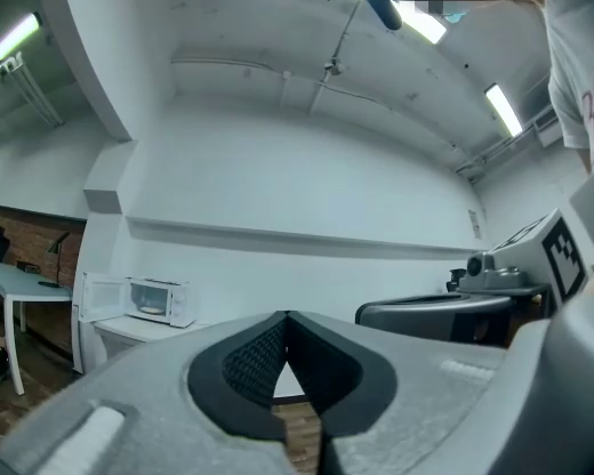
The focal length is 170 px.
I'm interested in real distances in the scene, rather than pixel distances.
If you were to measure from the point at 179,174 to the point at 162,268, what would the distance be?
84.0cm

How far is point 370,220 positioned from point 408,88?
75.80 inches

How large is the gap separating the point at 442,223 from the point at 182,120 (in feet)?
11.760

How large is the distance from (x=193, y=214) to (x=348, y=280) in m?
1.502

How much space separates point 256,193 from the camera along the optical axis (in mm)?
1433

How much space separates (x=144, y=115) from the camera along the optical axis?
3.544 feet

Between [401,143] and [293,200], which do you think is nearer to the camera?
[293,200]

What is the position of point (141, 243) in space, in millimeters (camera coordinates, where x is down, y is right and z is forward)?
(72, -1369, 1200)

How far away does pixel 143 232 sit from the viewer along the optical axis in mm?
1226

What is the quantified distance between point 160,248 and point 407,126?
341.5cm

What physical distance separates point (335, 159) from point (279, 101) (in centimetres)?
105.5

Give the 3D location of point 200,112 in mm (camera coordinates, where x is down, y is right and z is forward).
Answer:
(-1407, -1083, 1505)

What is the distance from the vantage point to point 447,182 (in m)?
2.466

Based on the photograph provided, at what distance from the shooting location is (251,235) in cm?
148.5

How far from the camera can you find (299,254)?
155.5 centimetres

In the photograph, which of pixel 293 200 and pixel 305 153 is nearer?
pixel 293 200

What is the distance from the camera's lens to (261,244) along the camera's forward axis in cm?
148.7

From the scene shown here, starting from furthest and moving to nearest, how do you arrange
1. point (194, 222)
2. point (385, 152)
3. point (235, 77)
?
point (385, 152) > point (235, 77) > point (194, 222)

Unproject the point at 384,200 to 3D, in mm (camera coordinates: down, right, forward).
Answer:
(-416, 1000, 1829)

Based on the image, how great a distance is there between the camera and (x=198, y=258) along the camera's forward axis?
1317mm

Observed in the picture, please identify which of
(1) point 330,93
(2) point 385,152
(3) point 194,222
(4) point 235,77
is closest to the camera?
(3) point 194,222

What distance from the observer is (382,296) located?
166.3cm

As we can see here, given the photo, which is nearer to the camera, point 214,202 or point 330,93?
point 214,202
